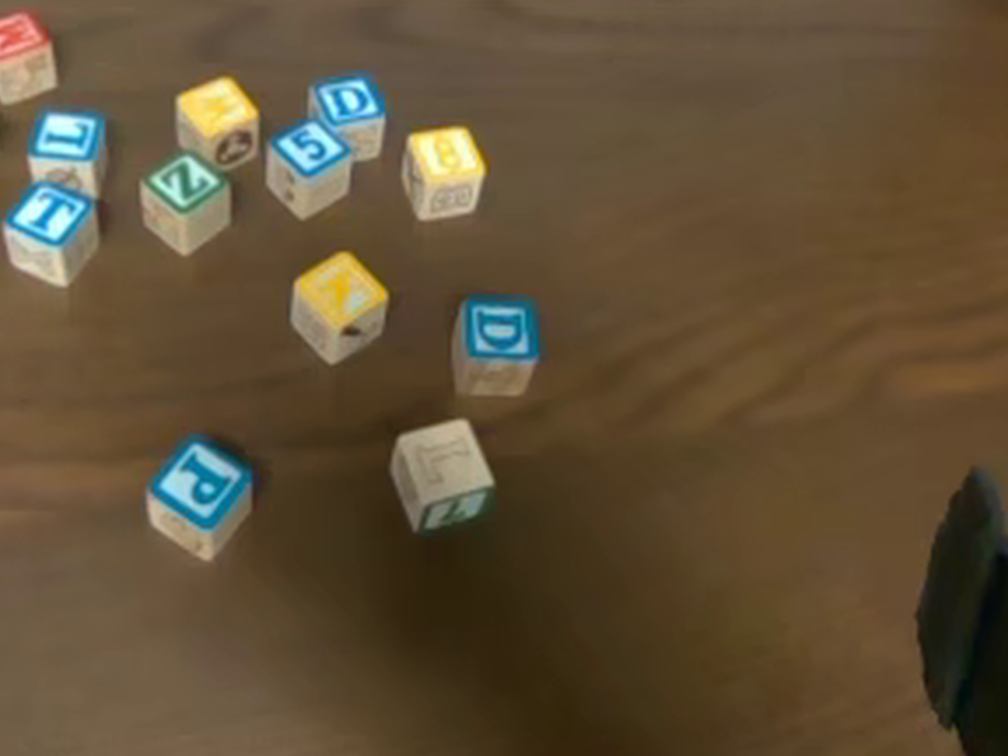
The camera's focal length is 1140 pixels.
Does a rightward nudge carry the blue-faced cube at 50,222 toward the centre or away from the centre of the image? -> toward the centre
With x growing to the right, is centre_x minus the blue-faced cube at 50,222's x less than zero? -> no
